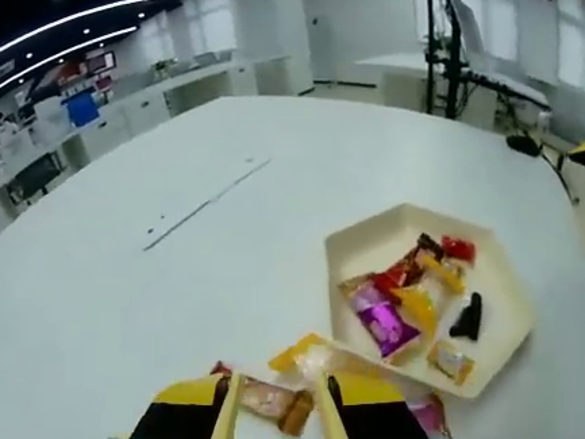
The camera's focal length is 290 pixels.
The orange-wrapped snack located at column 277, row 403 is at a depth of 17 centimeters.
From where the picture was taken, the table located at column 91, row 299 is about 28 centimeters away.
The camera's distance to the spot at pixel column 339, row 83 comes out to 460 centimeters.
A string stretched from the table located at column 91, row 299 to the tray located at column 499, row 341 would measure 45 centimeters.
